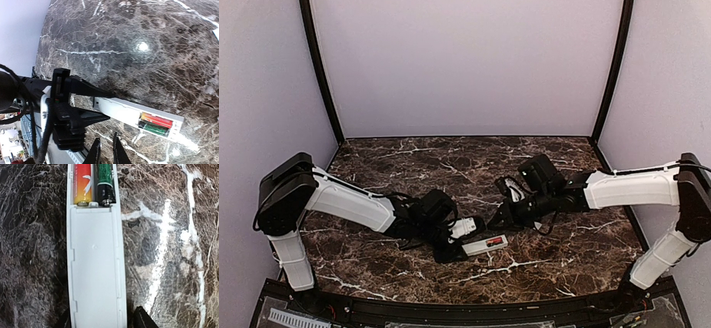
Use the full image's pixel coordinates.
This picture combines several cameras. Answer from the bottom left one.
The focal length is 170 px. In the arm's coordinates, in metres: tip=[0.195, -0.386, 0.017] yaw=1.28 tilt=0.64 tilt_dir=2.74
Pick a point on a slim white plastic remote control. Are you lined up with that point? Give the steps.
Slim white plastic remote control: at (95, 255)
Going straight down, the gripper lands at: (105, 315)
Error right in the image ≈ -0.006 m
Error up in the image ≈ 0.036 m
Image right, in the arm's axes = (cos(yaw), sin(yaw)) = (cos(1.28), sin(1.28)) = (0.287, 0.958)
Image up, in the arm's axes = (-sin(yaw), cos(yaw)) = (-0.958, 0.287)
Move = error right * image right + error up * image up = -0.006 * (0.287, 0.958) + 0.036 * (-0.958, 0.287) = (-0.036, 0.005) m
Target = tip + move = (0.195, -0.386) + (-0.036, 0.005) = (0.159, -0.381) m
Length of the move = sqrt((-0.036)^2 + 0.005^2) = 0.036 m
Lined up (within 0.02 m)? 0.036 >= 0.02, so no
